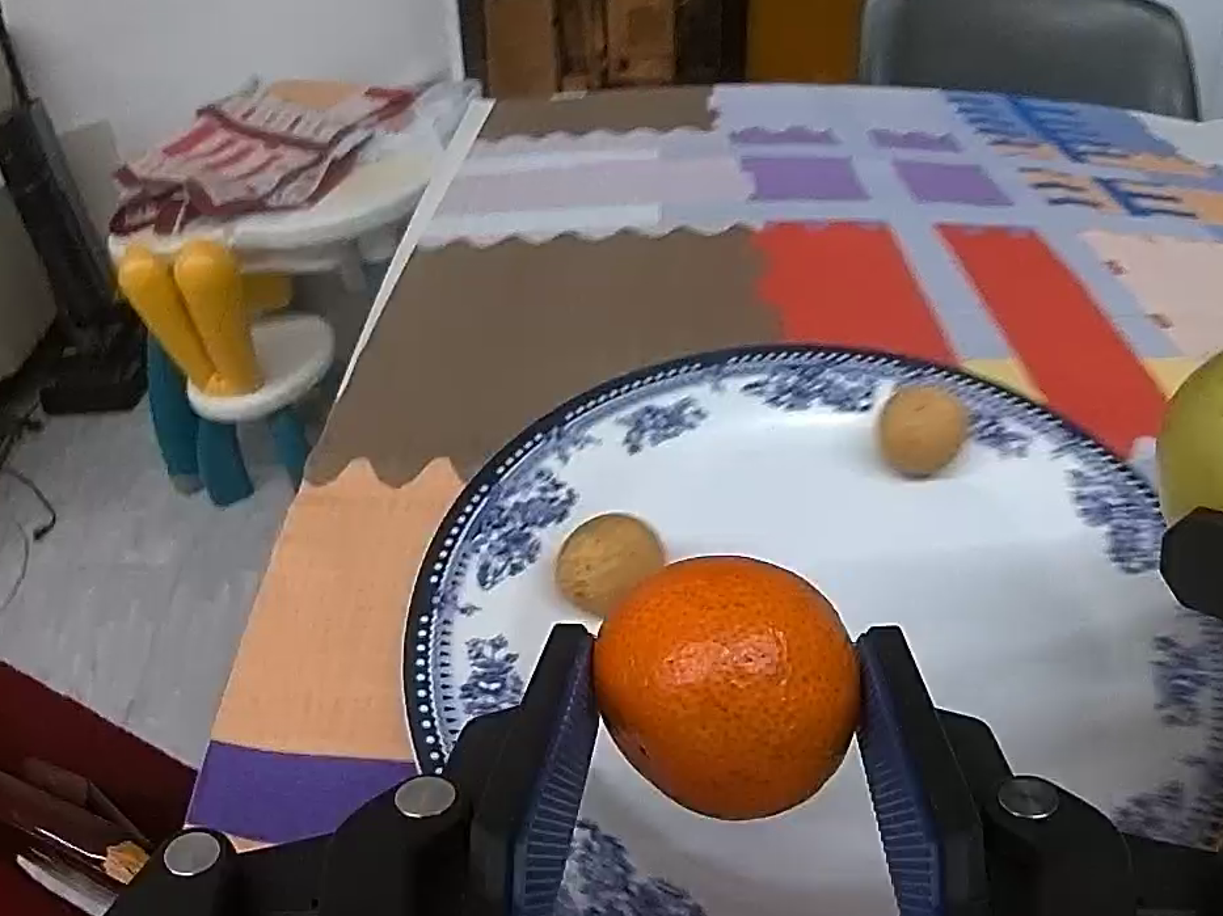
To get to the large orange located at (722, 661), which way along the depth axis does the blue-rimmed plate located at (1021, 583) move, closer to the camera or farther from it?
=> closer
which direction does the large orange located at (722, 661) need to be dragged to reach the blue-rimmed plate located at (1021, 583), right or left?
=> right
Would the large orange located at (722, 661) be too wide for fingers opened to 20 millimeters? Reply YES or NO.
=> YES
